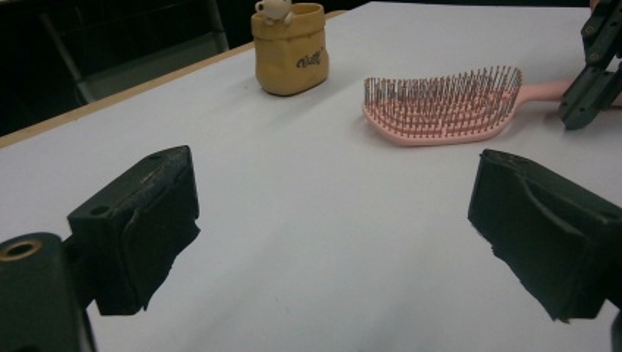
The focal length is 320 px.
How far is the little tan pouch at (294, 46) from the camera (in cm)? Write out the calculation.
Physical size ≈ 7.3 cm
Opposite edges: (255, 49), (324, 44)
Apparent size = sqrt((324 - 255)^2 + (49 - 44)^2) = 69 px
Distance = focal length * physical size / apparent size = 320 * 7.3 / 69 = 33.9 cm
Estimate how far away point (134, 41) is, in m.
1.635
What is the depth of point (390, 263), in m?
0.167
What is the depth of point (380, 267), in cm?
16.6
